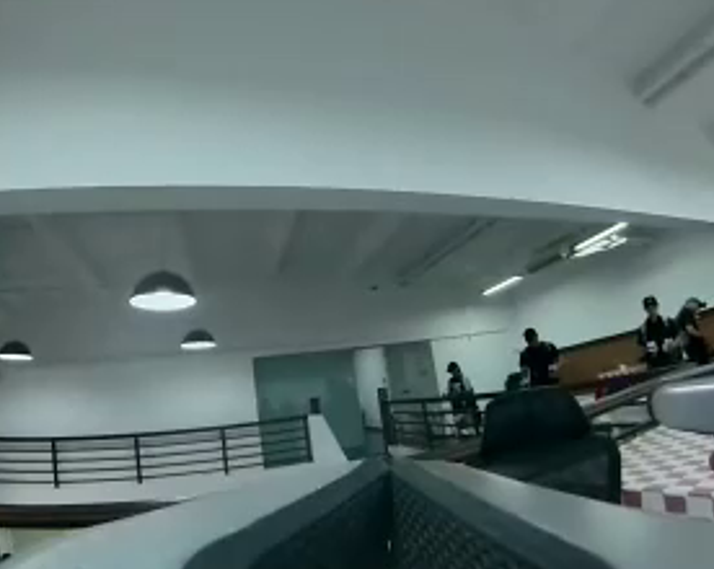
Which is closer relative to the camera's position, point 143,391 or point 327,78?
point 327,78

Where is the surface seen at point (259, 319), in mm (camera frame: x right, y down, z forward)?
(-1799, 652, 7155)

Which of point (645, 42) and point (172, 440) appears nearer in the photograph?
point (645, 42)

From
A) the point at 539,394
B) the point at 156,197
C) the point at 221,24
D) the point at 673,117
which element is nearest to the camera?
the point at 539,394

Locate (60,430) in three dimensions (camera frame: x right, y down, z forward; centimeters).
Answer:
(-522.0, 259.1, 582.9)

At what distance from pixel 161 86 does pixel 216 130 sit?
38.1 cm

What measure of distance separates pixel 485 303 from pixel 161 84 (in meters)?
8.159

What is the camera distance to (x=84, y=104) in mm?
1483

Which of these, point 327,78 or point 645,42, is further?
point 645,42

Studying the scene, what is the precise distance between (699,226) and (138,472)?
8650mm

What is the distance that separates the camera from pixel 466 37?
239.7 centimetres

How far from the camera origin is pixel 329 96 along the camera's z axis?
1.880 m

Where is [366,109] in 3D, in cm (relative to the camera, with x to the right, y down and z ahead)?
(4.0, -91.0, 192.1)

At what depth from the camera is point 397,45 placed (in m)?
2.154

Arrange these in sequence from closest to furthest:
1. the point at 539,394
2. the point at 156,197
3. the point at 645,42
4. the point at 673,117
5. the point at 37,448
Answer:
the point at 539,394 < the point at 156,197 < the point at 645,42 < the point at 673,117 < the point at 37,448

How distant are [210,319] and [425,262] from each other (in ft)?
13.195

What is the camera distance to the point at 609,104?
9.267 feet

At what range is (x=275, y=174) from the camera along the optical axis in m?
1.640

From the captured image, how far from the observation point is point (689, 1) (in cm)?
218.7

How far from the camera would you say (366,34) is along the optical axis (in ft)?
6.875

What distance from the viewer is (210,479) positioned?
648.4cm

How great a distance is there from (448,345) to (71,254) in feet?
22.574

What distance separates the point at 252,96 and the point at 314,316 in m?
5.960
